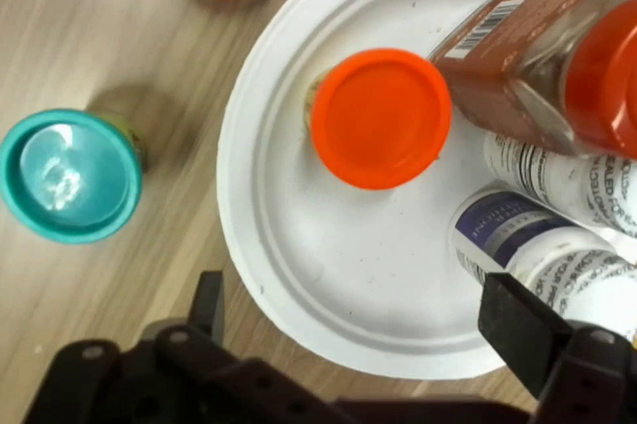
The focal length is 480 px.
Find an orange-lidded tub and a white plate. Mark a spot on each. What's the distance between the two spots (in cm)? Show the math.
Orange-lidded tub: at (378, 117), depth ≈ 17.3 cm
White plate: at (359, 266), depth ≈ 25.4 cm
Gap in the image plane ≈ 6.2 cm
Depth gap = 25.4 − 17.3 = 8.1 cm
Total distance = √(gap in the image plane² + depth gap²) = √(6.2² + 8.1²) = 10.2 cm
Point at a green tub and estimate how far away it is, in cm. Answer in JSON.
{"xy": [70, 176], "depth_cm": 18.1}
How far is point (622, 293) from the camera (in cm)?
17.0
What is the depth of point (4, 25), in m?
0.207
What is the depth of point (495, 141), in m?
0.223
